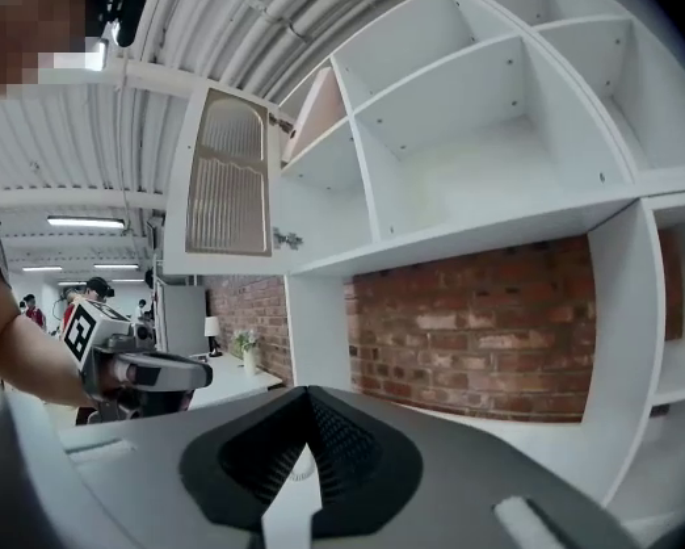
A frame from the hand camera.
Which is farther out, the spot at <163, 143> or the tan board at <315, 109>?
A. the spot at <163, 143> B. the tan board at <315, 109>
A.
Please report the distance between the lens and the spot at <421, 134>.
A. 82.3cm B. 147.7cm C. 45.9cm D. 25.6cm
C.
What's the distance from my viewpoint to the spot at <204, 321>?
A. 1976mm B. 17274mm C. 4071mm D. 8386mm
A.
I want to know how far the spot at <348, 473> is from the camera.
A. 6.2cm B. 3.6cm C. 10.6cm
A.
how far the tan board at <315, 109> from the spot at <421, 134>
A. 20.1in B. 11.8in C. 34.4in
B.
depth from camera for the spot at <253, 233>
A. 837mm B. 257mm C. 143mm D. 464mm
D.
